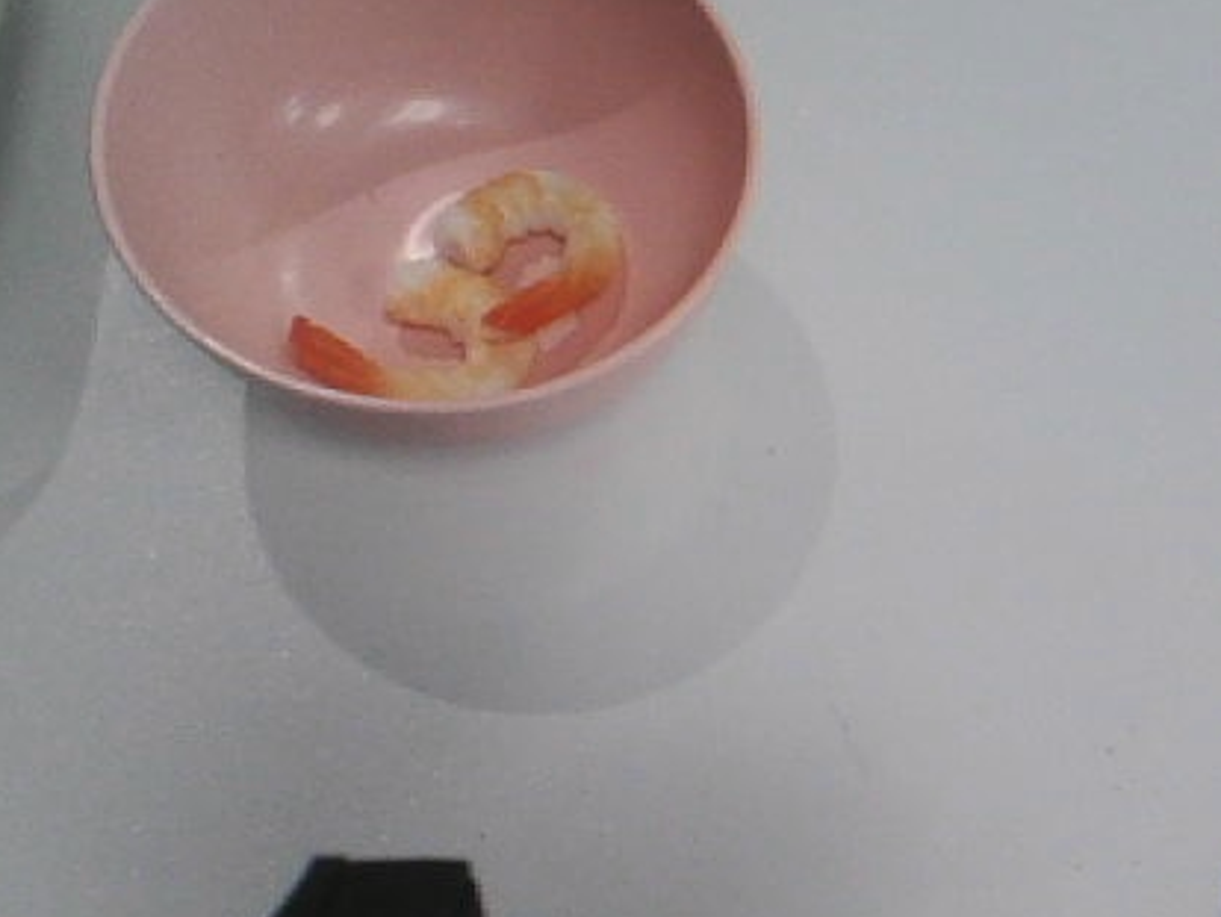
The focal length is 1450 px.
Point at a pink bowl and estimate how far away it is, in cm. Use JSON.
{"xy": [367, 54], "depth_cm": 34.3}
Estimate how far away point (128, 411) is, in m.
0.336
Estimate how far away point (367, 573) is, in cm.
32.8
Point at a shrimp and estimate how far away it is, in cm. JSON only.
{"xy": [517, 204], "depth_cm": 35.1}
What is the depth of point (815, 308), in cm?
36.7
